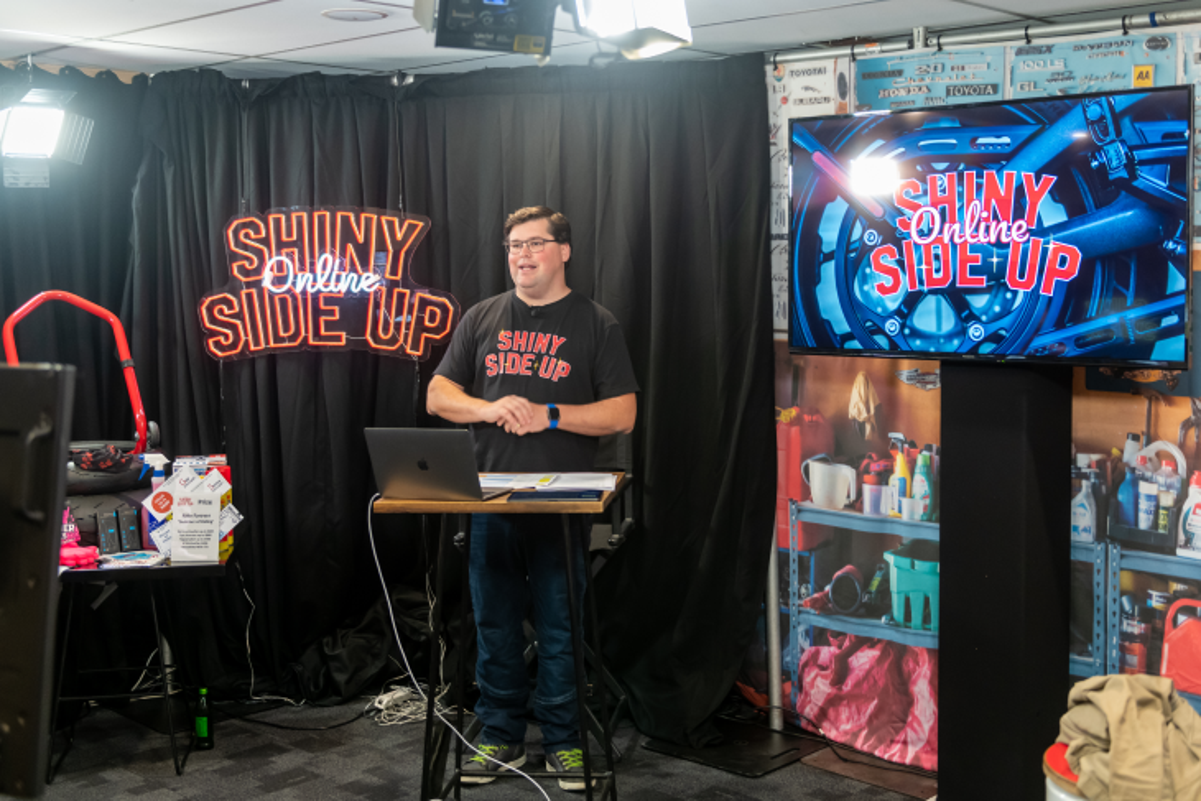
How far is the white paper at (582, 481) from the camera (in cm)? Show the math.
Endpoints: (536, 488), (615, 486)
Actual span ≈ 20.8 cm
Span in pixels = √((615 - 536)² + (488 - 486)²) = 79 px
Focal length ≈ 1070 px
Distance = focal length × actual span / span in pixels = 1070 × 20.8 / 79 = 281.7 cm
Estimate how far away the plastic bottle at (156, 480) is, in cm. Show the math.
Endpoints: (156, 450), (151, 547)
Actual span ≈ 32.5 cm
Span in pixels = √((156 - 151)² + (547 - 450)²) = 97 px
Distance = focal length × actual span / span in pixels = 1070 × 32.5 / 97 = 358.5 cm
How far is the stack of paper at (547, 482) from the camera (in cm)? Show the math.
Endpoints: (479, 481), (615, 481)
Actual span ≈ 36.4 cm
Span in pixels = 615 - 479 = 136 px
Distance = focal length × actual span / span in pixels = 1070 × 36.4 / 136 = 286.4 cm
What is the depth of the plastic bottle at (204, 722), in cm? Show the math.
Endpoints: (201, 687), (205, 749)
Actual span ≈ 20.8 cm
Span in pixels = √((205 - 201)² + (749 - 687)²) = 62 px
Distance = focal length × actual span / span in pixels = 1070 × 20.8 / 62 = 359.0 cm
